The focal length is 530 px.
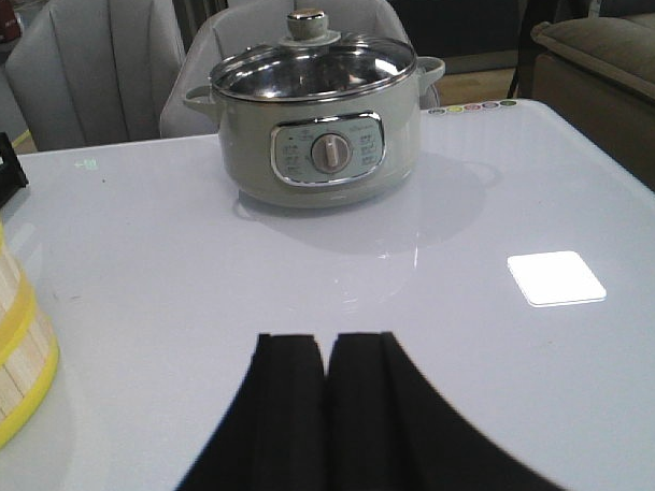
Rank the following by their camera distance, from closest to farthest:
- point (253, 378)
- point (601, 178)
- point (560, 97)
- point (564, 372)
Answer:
point (253, 378), point (564, 372), point (601, 178), point (560, 97)

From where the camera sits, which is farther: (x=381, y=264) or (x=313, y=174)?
(x=313, y=174)

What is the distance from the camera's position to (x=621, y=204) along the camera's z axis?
0.574 m

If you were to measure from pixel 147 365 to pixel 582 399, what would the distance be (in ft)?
1.071

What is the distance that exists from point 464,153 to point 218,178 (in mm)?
331

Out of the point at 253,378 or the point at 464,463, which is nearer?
the point at 464,463

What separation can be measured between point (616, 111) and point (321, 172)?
1.060 m

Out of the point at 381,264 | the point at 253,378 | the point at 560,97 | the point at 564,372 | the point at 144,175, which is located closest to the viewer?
the point at 253,378

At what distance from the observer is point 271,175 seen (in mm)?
567

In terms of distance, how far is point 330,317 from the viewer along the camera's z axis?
0.457m

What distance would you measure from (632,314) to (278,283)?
303 mm

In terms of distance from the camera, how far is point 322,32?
59.1cm

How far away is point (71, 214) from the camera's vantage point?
0.663 meters

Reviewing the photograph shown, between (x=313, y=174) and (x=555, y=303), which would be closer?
(x=555, y=303)

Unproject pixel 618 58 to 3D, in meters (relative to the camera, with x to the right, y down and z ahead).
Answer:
(0.705, -0.453, 1.291)

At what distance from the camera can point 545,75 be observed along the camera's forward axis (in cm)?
162.2

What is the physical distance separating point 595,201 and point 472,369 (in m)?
0.298

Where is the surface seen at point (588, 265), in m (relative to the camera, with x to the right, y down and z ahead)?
(0.239, 0.018, 0.492)

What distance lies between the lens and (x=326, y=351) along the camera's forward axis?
0.422m

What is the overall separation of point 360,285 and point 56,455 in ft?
0.889

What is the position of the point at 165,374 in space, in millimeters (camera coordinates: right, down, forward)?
(-129, 102, 424)

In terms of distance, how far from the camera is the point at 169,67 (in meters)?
1.315

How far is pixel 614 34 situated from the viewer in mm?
1356
